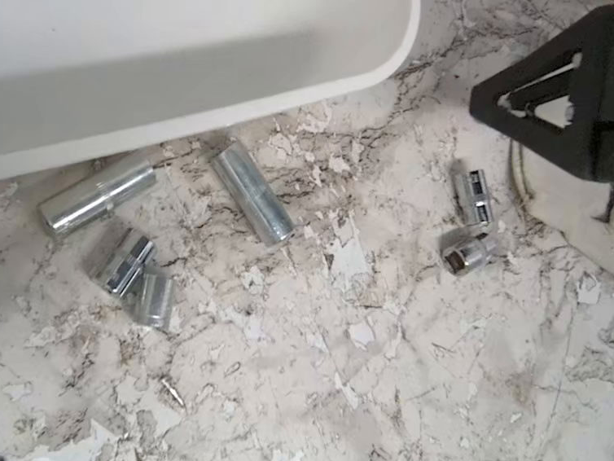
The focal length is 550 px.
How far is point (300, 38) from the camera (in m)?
0.29
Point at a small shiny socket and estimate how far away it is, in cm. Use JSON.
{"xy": [246, 184], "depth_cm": 25.3}
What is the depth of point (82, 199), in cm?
21.9
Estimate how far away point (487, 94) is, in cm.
26.7
